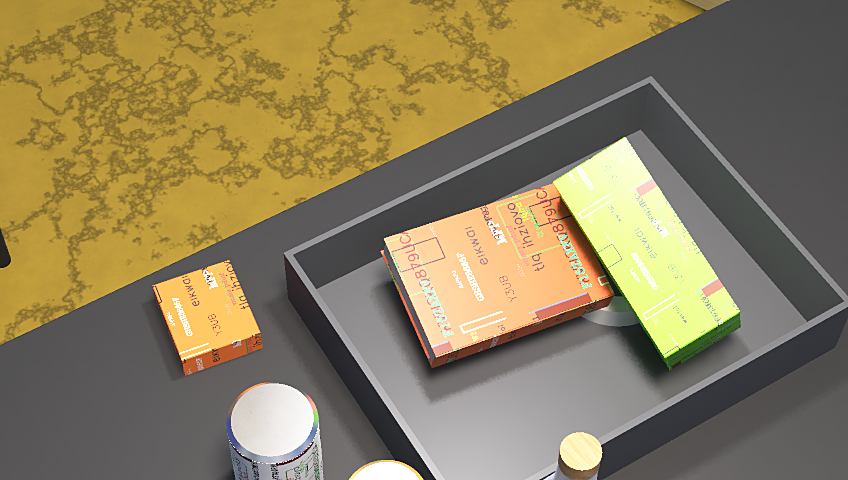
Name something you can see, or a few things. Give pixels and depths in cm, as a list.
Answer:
- book (495, 274): 143.0 cm

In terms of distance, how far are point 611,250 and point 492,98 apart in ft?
4.415

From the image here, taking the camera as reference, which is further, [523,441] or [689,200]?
[689,200]

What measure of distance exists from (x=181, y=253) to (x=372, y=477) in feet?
4.375

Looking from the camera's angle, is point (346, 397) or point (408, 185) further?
point (408, 185)

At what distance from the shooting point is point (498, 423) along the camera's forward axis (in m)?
1.419

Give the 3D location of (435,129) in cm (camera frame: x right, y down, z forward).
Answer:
(1.9, -18.3, 268.3)

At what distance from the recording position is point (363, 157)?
2.648 metres

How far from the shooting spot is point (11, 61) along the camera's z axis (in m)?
2.754

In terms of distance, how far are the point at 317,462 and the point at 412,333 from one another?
186 millimetres

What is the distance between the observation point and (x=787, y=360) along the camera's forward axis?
142.5cm

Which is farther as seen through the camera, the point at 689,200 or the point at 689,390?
the point at 689,200

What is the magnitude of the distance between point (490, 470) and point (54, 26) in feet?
5.475

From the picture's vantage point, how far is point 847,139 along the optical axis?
160.8 cm

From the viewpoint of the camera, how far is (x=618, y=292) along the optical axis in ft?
4.915

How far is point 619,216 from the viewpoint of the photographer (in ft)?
4.611

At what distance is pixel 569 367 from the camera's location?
1.452 m

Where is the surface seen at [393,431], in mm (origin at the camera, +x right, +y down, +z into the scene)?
(-26, 161, 1362)
